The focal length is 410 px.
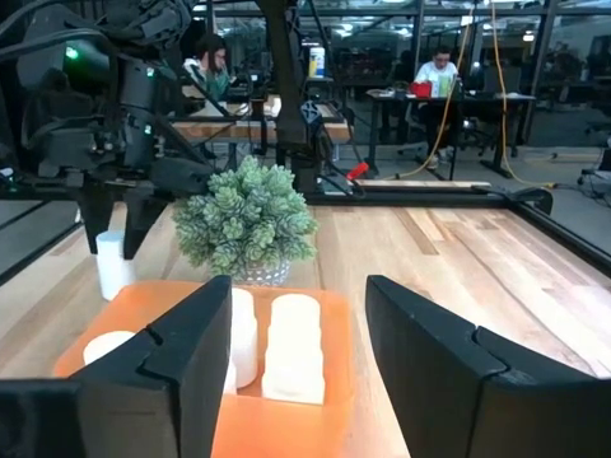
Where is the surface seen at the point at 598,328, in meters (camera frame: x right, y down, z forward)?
(0.286, 0.098, 0.430)

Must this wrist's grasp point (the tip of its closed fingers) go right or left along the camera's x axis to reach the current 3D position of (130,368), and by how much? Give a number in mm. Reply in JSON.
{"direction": "left", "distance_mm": 26}

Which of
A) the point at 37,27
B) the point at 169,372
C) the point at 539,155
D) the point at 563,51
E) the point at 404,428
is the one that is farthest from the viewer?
the point at 539,155

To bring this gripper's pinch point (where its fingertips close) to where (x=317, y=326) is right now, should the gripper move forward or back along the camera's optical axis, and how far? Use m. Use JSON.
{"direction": "forward", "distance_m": 0.169}

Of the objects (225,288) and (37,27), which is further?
(37,27)

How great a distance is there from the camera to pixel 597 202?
3.659 m

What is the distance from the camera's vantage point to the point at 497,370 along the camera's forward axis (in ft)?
0.208

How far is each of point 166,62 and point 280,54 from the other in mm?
244

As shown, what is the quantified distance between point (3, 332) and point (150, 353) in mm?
415

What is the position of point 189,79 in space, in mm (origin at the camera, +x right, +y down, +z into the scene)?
(-634, -811, 2196)

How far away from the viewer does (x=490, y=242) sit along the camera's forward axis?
626 millimetres

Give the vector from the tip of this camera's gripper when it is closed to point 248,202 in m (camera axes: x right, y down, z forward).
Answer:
(-0.056, -0.044, 0.288)

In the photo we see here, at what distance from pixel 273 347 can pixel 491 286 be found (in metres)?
0.342

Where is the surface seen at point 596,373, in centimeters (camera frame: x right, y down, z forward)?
(24.1, 12.1, 36.6)

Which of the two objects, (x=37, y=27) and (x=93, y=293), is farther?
(x=93, y=293)

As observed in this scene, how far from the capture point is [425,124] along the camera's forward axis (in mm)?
3615

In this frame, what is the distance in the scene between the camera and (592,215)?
3.390 m

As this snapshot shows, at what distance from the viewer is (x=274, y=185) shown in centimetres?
41.7

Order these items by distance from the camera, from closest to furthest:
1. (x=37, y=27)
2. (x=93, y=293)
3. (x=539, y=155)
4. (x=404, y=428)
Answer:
(x=404, y=428)
(x=37, y=27)
(x=93, y=293)
(x=539, y=155)

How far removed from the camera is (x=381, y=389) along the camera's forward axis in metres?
0.335

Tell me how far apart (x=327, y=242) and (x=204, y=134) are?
4.302 ft

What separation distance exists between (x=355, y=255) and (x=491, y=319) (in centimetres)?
19.0

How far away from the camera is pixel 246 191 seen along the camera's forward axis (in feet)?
1.338

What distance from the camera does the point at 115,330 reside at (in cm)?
31.0

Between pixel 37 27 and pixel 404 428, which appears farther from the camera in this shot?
pixel 37 27

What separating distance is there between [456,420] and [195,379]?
0.043 m

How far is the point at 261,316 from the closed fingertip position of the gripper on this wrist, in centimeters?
24.8
